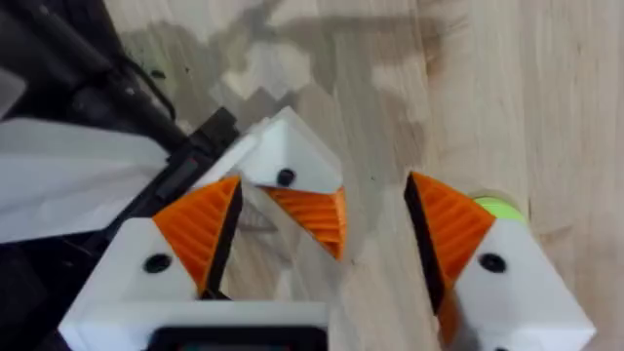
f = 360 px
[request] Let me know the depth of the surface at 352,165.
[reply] It's 39.1 cm away.
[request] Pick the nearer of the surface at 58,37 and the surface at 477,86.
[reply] The surface at 58,37, it seems.
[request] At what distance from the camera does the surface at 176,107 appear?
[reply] Maybe 37.2 cm.
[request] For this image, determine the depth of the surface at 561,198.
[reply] Close to 40.0 cm.
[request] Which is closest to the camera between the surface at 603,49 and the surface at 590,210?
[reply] The surface at 603,49 is in front.
